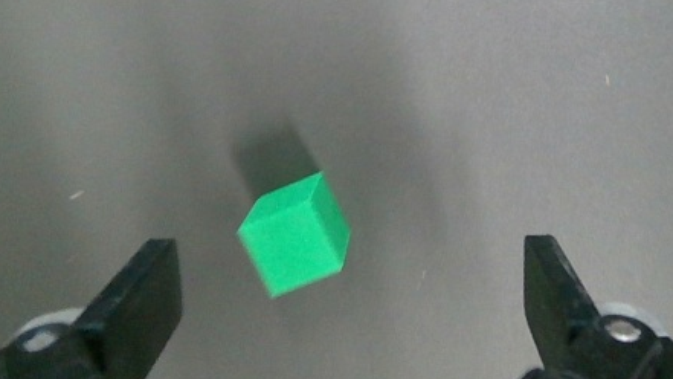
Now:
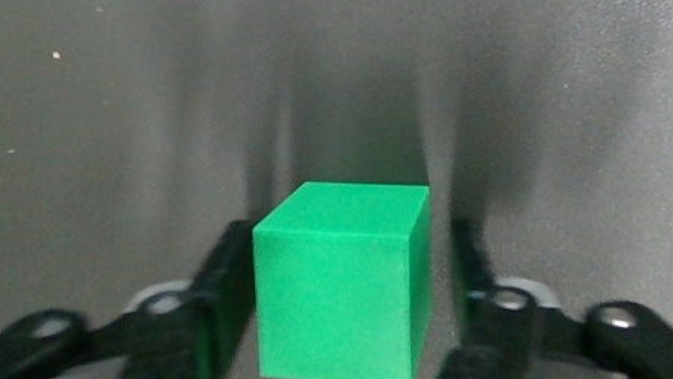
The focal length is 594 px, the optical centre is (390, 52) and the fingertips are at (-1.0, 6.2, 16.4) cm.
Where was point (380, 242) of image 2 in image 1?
[298, 208]
